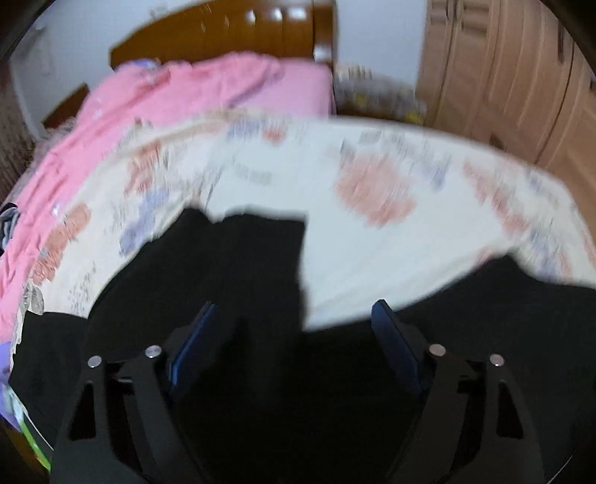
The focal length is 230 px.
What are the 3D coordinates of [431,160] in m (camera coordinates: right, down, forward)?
(0.191, -0.122, 0.270)

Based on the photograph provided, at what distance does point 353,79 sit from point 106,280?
1.504 metres

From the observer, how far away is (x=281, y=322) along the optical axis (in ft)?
0.518

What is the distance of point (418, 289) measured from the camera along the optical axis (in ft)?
0.574

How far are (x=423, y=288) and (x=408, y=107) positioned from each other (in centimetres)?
127.7

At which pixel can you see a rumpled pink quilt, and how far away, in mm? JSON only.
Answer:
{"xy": [186, 93], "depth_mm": 653}

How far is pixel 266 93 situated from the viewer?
0.719m

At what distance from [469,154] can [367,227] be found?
0.888 feet

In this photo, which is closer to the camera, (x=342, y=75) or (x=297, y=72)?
(x=297, y=72)

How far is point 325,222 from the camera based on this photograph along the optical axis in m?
0.220

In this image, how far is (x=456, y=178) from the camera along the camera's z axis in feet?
0.825

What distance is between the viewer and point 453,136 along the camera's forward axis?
84.6cm

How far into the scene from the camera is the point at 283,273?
0.606 ft

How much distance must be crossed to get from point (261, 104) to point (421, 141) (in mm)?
560

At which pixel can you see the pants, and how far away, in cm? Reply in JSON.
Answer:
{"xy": [238, 268], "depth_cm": 18.5}

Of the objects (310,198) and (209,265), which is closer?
(209,265)

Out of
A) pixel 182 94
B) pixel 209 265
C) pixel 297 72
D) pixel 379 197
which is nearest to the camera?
pixel 209 265

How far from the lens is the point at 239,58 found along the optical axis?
0.886 meters

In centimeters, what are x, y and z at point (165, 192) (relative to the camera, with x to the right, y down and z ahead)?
(-18.3, -7.5, 27.7)

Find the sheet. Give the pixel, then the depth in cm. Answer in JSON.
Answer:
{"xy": [372, 156], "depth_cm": 27.3}

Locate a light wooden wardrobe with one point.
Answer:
(502,75)

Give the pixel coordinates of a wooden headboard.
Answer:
(231, 33)
